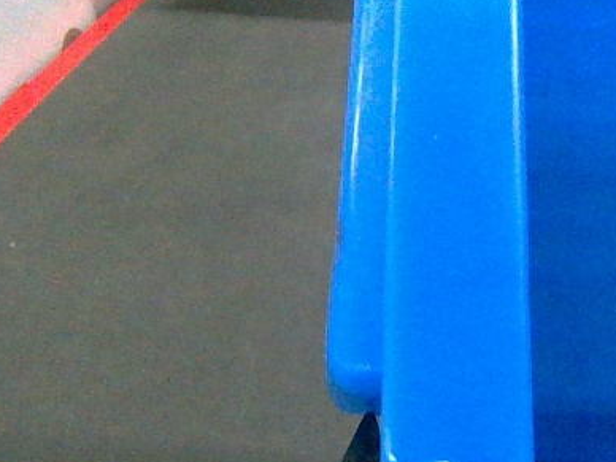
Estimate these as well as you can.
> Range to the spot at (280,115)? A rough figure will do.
~798 mm
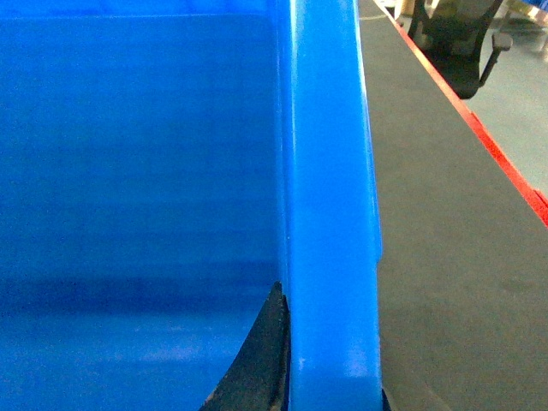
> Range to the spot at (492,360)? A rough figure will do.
~371 mm
